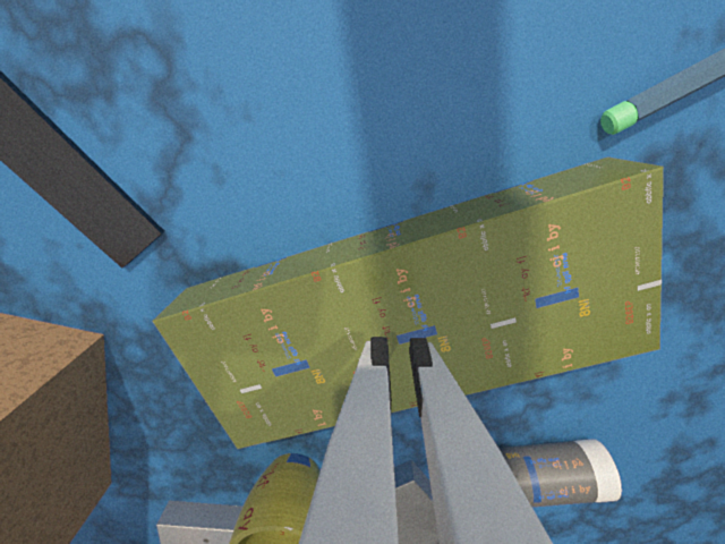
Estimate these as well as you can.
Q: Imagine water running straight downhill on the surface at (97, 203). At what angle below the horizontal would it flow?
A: 0°
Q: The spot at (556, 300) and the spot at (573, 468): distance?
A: 5 in
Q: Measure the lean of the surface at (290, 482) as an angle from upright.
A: 11°
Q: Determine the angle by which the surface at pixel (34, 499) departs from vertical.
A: 0°
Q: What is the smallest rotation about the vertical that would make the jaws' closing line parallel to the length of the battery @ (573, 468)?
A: 9°
